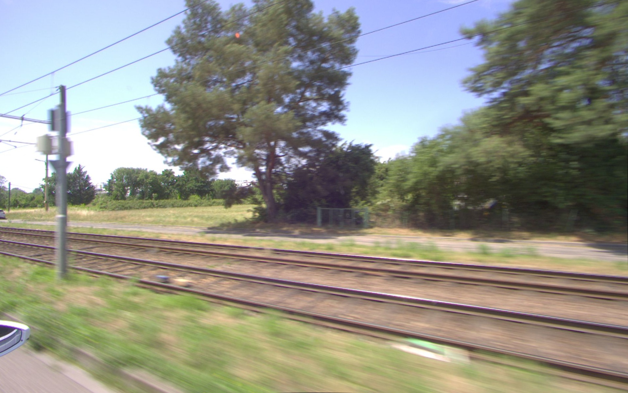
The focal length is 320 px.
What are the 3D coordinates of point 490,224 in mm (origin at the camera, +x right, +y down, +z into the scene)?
(9086, 1110, 16603)

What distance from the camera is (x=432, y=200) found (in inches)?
705

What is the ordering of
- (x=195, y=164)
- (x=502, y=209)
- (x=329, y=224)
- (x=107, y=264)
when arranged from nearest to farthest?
(x=107, y=264) → (x=502, y=209) → (x=195, y=164) → (x=329, y=224)

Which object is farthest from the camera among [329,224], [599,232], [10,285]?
[329,224]

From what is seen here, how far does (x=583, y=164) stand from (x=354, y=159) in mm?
12925

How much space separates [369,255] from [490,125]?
9207 mm

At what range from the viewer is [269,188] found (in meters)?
23.4

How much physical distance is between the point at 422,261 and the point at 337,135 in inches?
559

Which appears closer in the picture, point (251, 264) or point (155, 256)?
point (251, 264)

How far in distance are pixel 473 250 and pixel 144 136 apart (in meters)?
18.5

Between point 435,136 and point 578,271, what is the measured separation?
10168 millimetres

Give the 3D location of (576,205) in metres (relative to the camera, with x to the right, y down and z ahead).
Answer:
(12.17, 0.12, 14.93)

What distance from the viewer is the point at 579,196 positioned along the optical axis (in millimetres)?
14787

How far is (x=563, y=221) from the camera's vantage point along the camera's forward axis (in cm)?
1499

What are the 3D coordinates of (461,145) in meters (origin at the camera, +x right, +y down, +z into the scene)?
(6.23, -2.32, 13.64)

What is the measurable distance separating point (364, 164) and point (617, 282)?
17.2 m

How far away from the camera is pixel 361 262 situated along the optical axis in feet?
32.2

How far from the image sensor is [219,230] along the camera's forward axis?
23.1 metres

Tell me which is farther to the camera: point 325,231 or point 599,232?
point 325,231

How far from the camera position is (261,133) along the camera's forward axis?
1621cm

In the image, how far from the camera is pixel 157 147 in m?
19.3

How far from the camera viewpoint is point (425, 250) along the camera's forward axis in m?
10.8

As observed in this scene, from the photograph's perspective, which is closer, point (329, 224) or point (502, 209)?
point (502, 209)
